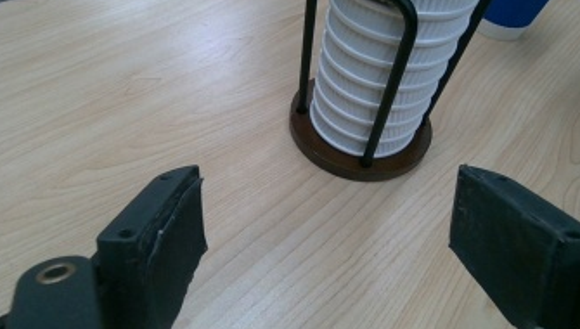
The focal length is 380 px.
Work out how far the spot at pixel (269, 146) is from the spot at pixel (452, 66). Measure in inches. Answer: Around 5.3 in.
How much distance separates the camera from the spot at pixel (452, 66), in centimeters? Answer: I'd estimate 24.3 cm.
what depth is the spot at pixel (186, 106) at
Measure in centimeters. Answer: The depth is 29.0 cm.
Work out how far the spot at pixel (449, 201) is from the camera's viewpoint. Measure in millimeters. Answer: Approximately 257 mm.
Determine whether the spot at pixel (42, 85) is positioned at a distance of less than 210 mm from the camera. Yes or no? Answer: No.
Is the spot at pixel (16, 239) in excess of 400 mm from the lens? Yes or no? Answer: No.
